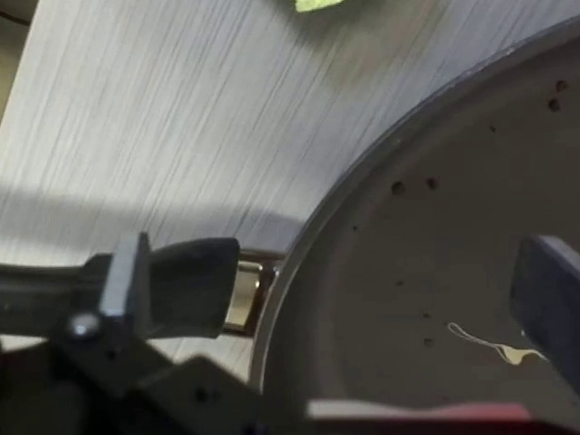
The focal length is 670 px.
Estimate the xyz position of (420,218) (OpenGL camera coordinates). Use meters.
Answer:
(0.056, 0.000, -0.303)

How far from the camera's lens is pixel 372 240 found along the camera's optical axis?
30.6 centimetres

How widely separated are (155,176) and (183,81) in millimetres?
44

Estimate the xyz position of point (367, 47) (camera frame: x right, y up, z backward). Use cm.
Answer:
(3.0, 6.7, -26.7)

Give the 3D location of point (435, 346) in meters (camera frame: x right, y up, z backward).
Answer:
(0.068, -0.062, -0.337)

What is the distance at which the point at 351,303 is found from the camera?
1.051 feet

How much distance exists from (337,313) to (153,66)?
14.4cm

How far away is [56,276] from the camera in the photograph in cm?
22.7

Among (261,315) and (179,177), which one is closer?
(261,315)

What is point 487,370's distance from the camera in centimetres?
34.6

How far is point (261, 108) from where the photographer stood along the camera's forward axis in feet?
0.90

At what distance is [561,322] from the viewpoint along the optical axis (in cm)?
15.2

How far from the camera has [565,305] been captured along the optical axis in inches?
5.89

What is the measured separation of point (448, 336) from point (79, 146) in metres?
0.19

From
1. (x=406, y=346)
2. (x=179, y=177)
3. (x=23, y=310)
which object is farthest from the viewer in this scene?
(x=406, y=346)

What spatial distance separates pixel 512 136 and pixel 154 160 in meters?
0.15

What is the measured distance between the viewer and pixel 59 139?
27.2 cm

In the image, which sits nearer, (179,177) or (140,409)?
(140,409)

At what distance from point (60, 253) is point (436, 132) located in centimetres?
17.2

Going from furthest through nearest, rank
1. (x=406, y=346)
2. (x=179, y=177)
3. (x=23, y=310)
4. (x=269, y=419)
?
(x=406, y=346) → (x=179, y=177) → (x=23, y=310) → (x=269, y=419)

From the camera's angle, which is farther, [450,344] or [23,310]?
[450,344]

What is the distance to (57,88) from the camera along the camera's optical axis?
261 millimetres

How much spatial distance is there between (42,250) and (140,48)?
105 mm
